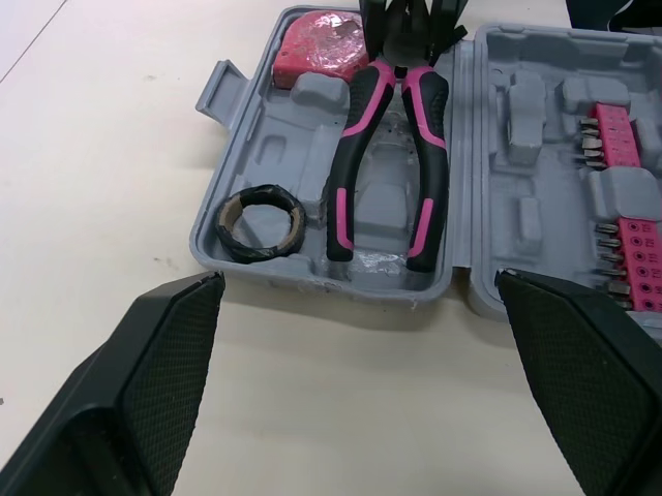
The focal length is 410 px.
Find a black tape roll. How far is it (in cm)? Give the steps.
Position in the image: (232, 239)
Edge pixels: (217, 233), (305, 213)
Size in pixels = √((305 − 217)² + (233 − 213)²) = 90 px
True size ≈ 4.4 cm
Distance from the camera = focal length × true size / size in pixels = 410 × 4.4 / 90 = 20.0 cm
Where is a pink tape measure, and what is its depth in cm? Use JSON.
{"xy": [316, 47], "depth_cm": 25.9}
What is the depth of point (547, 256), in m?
0.187
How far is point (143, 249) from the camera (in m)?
0.217
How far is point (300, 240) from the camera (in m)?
0.199
